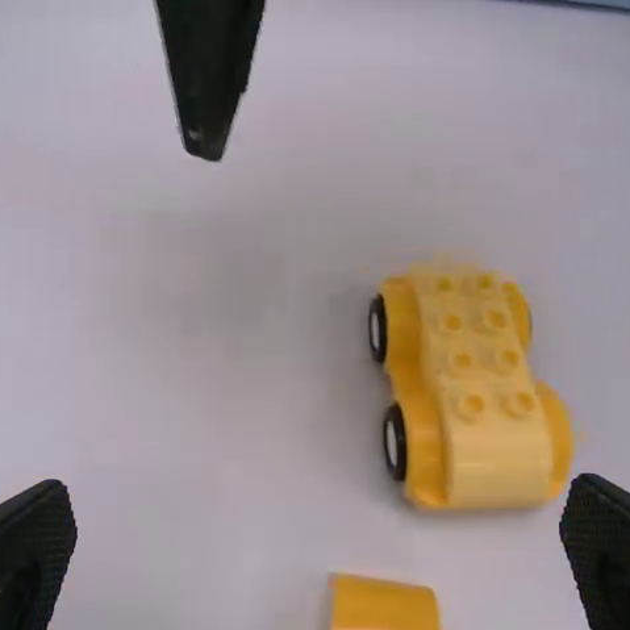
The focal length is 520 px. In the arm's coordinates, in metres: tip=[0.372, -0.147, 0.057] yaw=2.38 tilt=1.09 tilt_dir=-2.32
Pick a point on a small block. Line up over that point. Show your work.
Small block: pixel (383, 606)
Going straight down, the gripper lands at: (330, 583)
Gap right in the image ≈ 0.015 m
Gap up in the image ≈ -0.007 m
Image right, in the arm's axes = (cos(yaw), sin(yaw)) = (cos(2.38), sin(2.38)) = (-0.724, 0.690)
Image up, in the arm's axes = (-sin(yaw), cos(yaw)) = (-0.690, -0.724)
Move = gap right * image right + gap up * image up = 0.015 * (-0.724, 0.690) + (-0.007) * (-0.690, -0.724) = (-0.006, 0.015) m
New position = tip + move = (0.372, -0.147) + (-0.006, 0.015) = (0.366, -0.132) m
Length of the move = sqrt((-0.006)^2 + 0.015^2) = 0.016 m
Lined up before the move (within 0.02 m)? 0.016 < 0.02, so yes
